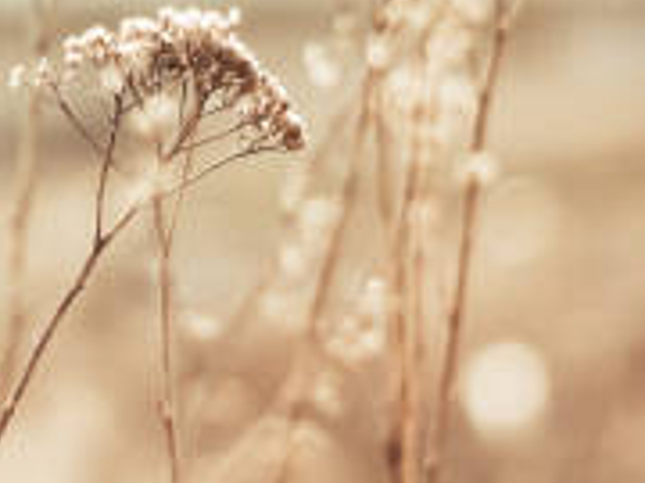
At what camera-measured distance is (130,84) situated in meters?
1.97

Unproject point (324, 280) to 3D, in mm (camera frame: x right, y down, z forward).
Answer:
(1, 52, 2274)

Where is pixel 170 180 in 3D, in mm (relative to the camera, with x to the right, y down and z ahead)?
(-180, -72, 2006)

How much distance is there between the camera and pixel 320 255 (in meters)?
2.44

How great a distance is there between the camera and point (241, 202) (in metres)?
12.8

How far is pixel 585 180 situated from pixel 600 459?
736cm

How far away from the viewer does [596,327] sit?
8617mm

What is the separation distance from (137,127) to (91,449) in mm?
3118

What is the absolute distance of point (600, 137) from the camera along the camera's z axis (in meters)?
16.5

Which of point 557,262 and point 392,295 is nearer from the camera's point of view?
point 392,295

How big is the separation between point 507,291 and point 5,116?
1014 centimetres

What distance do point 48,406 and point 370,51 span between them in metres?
4.50

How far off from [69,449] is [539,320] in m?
4.94

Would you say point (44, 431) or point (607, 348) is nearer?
point (44, 431)

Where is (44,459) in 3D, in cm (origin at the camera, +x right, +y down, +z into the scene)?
(-72, 57, 439)

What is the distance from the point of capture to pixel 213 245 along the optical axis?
11.1 metres

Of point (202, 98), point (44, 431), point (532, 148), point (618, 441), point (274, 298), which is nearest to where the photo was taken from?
point (202, 98)

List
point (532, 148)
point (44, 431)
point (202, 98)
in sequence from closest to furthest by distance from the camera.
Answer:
point (202, 98)
point (44, 431)
point (532, 148)

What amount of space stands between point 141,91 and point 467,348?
644cm

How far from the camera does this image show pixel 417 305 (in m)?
1.88

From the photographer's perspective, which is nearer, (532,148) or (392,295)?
(392,295)

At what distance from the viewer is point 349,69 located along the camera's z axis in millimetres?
2461

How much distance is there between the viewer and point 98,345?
883cm
